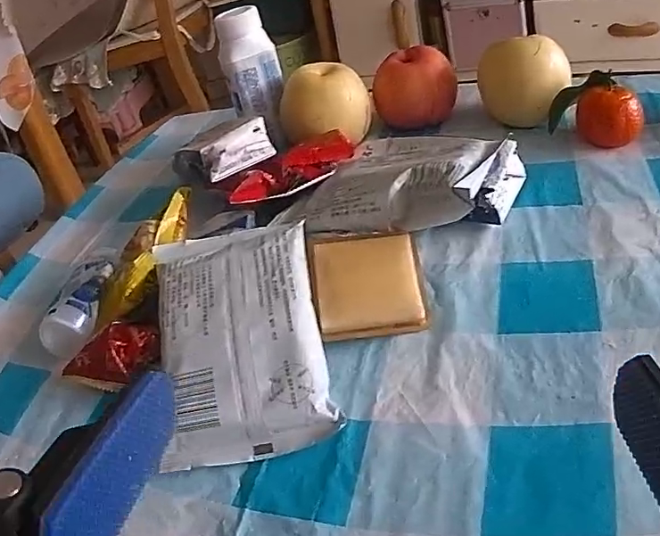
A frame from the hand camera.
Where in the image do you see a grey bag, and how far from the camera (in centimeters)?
(x=246, y=336), 28 cm
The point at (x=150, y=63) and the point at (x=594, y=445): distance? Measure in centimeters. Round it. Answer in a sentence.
Going straight from the point at (x=150, y=63) to the point at (x=594, y=445) covers 211 cm.
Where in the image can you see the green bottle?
This photo doesn't show any green bottle.
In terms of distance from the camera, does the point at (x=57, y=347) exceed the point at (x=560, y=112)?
No.
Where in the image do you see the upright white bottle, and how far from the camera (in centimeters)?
(x=246, y=64), 45 cm
